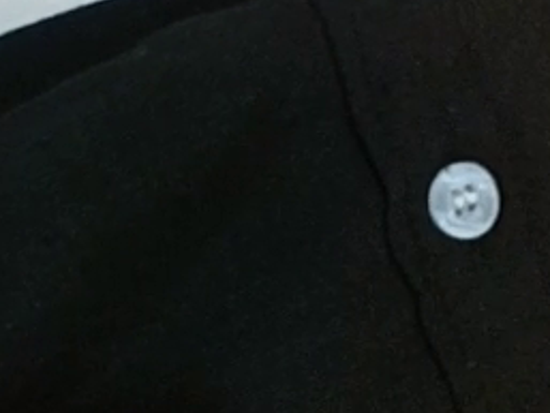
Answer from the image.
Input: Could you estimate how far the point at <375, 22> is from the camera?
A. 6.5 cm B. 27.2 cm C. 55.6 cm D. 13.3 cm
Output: D. 13.3 cm
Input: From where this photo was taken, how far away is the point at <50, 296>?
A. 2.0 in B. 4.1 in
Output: B. 4.1 in
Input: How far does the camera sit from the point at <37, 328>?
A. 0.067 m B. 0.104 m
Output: B. 0.104 m
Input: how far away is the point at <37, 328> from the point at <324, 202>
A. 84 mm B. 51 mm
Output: B. 51 mm
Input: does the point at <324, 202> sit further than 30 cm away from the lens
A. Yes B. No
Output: B. No
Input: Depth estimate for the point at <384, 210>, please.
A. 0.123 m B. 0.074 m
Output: A. 0.123 m
